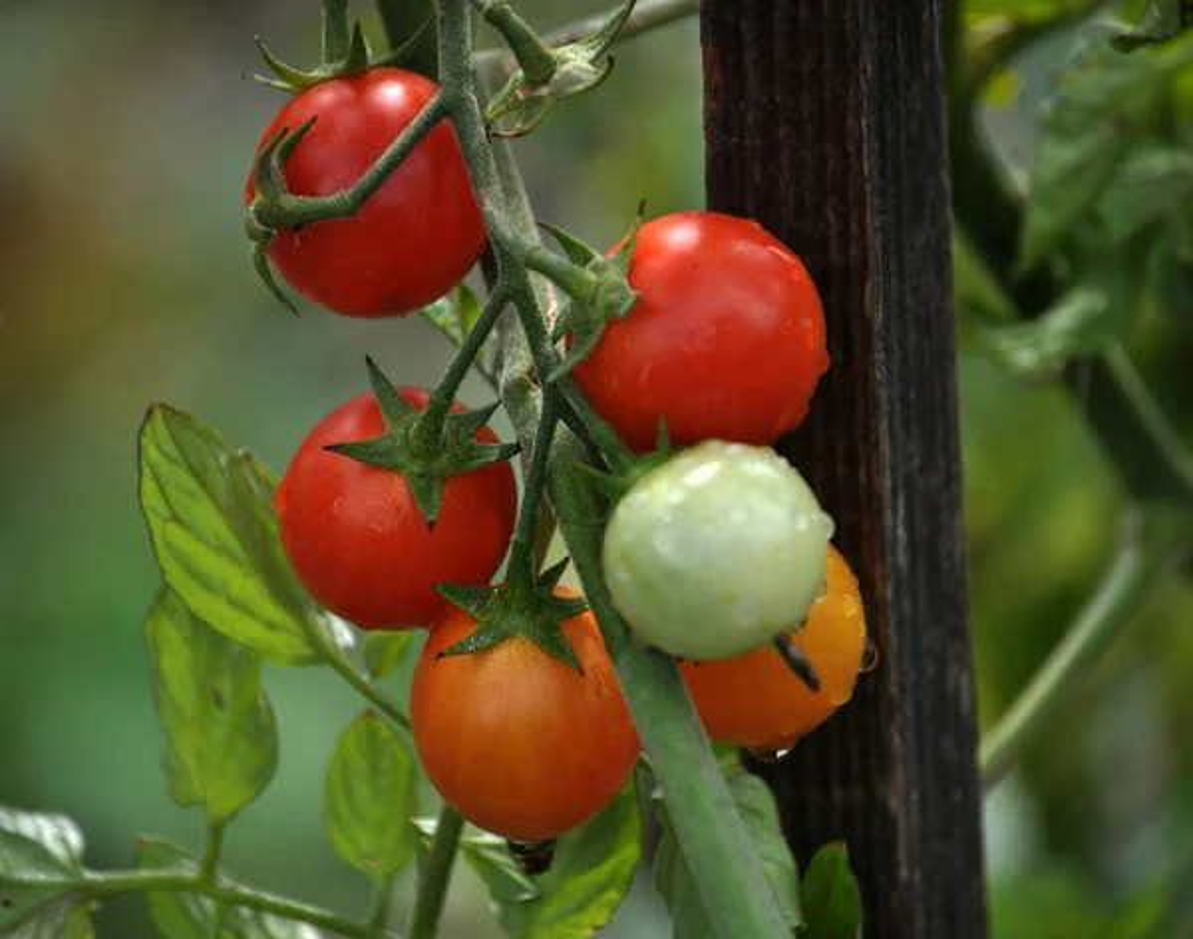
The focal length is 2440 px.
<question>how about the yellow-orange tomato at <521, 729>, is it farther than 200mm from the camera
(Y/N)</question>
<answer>Y.</answer>
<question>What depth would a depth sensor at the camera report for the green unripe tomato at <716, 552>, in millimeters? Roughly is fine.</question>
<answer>256mm.</answer>
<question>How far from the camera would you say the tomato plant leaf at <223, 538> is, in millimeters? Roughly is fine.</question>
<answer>340mm.</answer>
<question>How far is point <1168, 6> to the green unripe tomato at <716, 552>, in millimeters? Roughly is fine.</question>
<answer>114mm.</answer>
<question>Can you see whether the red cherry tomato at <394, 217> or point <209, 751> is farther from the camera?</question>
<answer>Point <209, 751>.</answer>
